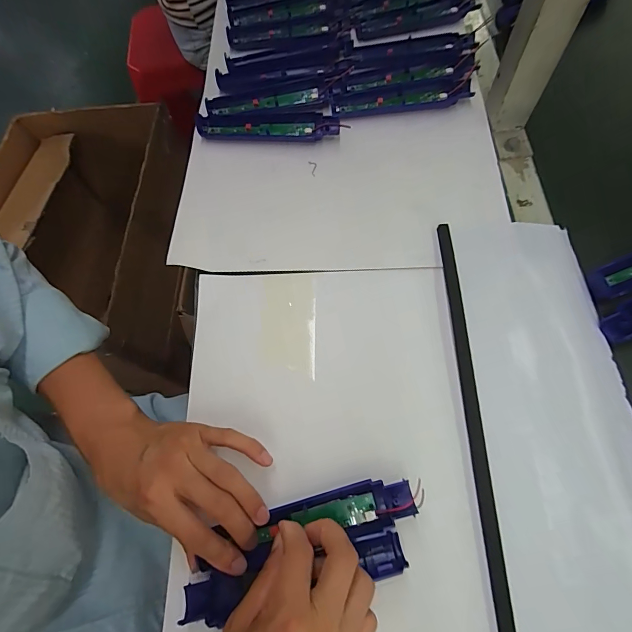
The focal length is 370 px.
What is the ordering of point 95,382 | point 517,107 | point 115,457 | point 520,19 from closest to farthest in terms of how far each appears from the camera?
point 115,457
point 95,382
point 520,19
point 517,107

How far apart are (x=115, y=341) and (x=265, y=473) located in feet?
1.535

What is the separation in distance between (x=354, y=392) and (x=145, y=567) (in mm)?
256

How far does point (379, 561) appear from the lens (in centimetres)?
28.2

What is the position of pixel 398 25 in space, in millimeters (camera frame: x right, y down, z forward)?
(118, -416, 524)

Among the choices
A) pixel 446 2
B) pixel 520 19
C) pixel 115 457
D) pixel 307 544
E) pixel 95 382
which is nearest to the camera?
pixel 307 544

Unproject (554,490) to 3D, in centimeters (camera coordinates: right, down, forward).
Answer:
(19.6, 14.4, 30.0)

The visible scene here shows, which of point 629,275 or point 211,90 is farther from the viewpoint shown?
point 211,90

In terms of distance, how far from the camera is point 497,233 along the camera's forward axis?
0.388 metres

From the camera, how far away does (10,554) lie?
9.41 inches

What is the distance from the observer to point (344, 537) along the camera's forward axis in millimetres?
253

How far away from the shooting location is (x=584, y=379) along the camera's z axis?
331mm

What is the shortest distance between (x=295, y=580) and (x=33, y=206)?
0.928 metres

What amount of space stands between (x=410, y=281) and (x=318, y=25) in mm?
425

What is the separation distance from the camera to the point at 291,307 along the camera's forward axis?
388 millimetres

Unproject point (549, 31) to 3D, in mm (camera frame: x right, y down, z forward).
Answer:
(223, -272, 349)

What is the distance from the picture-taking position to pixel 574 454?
308 mm

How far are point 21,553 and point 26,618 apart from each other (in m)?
0.046

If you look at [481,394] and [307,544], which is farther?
[481,394]

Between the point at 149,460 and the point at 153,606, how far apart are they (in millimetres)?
157

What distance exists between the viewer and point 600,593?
0.899ft

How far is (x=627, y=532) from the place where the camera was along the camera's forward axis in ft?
0.930

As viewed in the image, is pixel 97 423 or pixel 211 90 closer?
pixel 97 423
